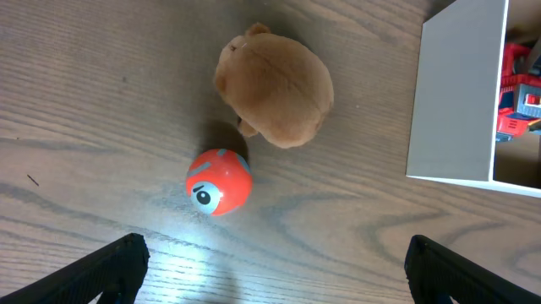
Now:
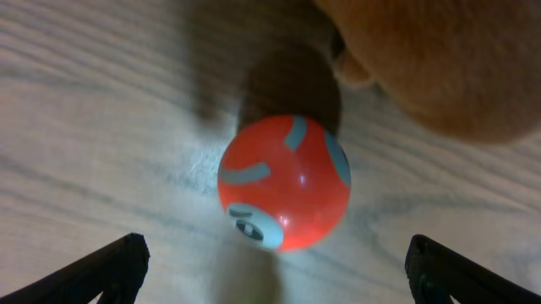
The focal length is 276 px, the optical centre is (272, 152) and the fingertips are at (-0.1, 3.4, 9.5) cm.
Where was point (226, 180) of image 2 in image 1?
[191, 175]
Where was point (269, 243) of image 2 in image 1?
[213, 203]
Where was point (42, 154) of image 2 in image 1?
[71, 195]
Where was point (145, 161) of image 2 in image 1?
[139, 192]
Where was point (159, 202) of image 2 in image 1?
[146, 219]
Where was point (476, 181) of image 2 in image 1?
[327, 182]
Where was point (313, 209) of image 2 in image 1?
[233, 186]
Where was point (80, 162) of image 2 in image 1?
[96, 197]
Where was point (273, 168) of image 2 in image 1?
[212, 163]
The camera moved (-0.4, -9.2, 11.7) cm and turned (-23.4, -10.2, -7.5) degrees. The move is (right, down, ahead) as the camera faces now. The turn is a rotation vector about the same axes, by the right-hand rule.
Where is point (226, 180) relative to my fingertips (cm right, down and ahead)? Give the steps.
Same point in image 1: (191, 175)
Lens distortion: small
Without the rotation = (191, 175) rotated by (23.4, 10.2, 7.5) degrees = (245, 52)
Disparity in y = 52 − 180 = -128 px
Pixels from centre = 52 − 152 = -100 px
Depth = (focal length × move down − pixels from centre × move ahead) ÷ disparity = (276 × (-9.2) − (-100) × 11.7) ÷ (-128) = (-2539.2 − (-1170)) ÷ (-128) = -1369.2 ÷ (-128) = 10.7 cm
Right of the camera = (x − centre x) × depth ÷ focal length = (226 − 272) × 10.7 ÷ 276 = -1.8 cm
Down from the camera = (y − centre y) × depth ÷ focal length = (180 − 152) × 10.7 ÷ 276 = 1.1 cm
Offset = (right, down, depth) − fingertips = (-1.8, 1.1, 10.7) − (-0.1, 3.4, 9.5) = (-1.7, -2.3, 1.2) cm
Is that point where the fingertips would close? no
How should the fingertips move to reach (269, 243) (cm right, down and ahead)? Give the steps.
Same point in image 1: (213, 203)
Lens distortion: small
Without the rotation = (213, 203) rotated by (23.4, 10.2, 7.5) degrees = (264, 84)
Disparity in y = 84 − 243 = -159 px
Pixels from centre = 84 − 152 = -68 px
Depth = (focal length × move down − pixels from centre × move ahead) ÷ disparity = (276 × (-9.2) − (-68) × 11.7) ÷ (-159) = (-2539.2 − (-795.6)) ÷ (-159) = -1743.6 ÷ (-159) = 11.0 cm
Right of the camera = (x − centre x) × depth ÷ focal length = (269 − 272) × 11.0 ÷ 276 = -0.1 cm
Down from the camera = (y − centre y) × depth ÷ focal length = (243 − 152) × 11.0 ÷ 276 = 3.6 cm
Offset = (right, down, depth) − fingertips = (-0.1, 3.6, 11.0) − (-0.1, 3.4, 9.5) = (0.0, 0.2, 1.5) cm
Is that point where the fingertips would close? maybe
